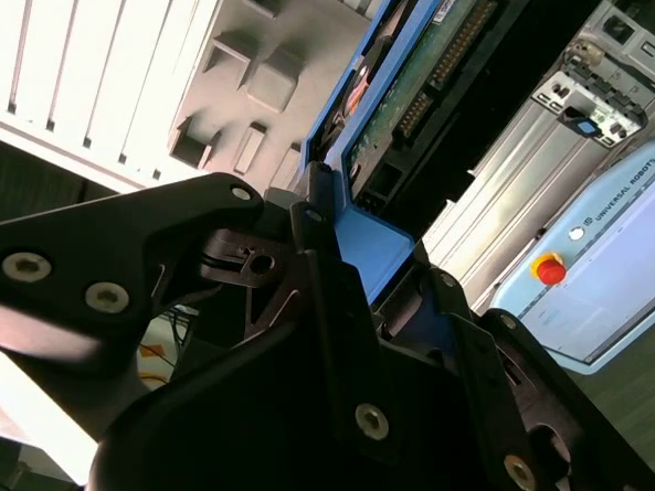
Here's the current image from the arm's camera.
Q: Order the surface at <518, 187> and the surface at <541, 68> by distance to the camera: which is closest?
1: the surface at <541, 68>
2: the surface at <518, 187>
A: 1
Q: Order the surface at <66, 132> and the surface at <308, 236> by distance to the camera: which is closest?
1: the surface at <308, 236>
2: the surface at <66, 132>
A: 1
Q: Order the surface at <393, 151> and the surface at <504, 185> by distance to the camera: which is closest?
1: the surface at <504, 185>
2: the surface at <393, 151>
A: 2
Q: please estimate depth for the surface at <159, 288>
1: 49mm
2: 26mm
3: 94mm
A: 3
Q: How far is the surface at <393, 151> located from the surface at <504, 185>?
1: 418mm
2: 221mm
A: 1
Q: Not the pixel distance, the real one: how far is the surface at <159, 288> from the surface at <66, 132>?
1: 471mm
2: 282mm
A: 1
